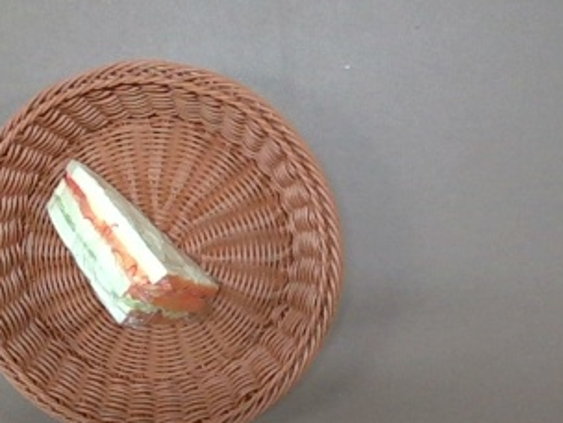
> how far between the basket near (263, 184) and the point at (86, 130)
In centimetres, please. A rough figure will do. Number only.
15
> Distance to the basket near (263, 184) exceeds distance to the sandwich near (128, 249) by how much, in centimetres? A rough figure will do. Number only.
10
> How much distance lies between the point at (15, 294) and the sandwich near (128, 249), point to point, in centimetres? A rough figure will do. Number only.
15
> What distance separates the point at (154, 106) from the camera, in centimetres? A rough figure will do. Number only.
56
> distance camera the point at (15, 294)
In centimetres, please. A rough figure will do. Number only.
57
> How far from the point at (108, 17) is the point at (473, 290), in centimetres? A rough figure will do. Number only.
37
> Measure the straight-line distance from the point at (154, 106) to the point at (225, 388). In centimetres, please. A rough figure will do. Number only.
23
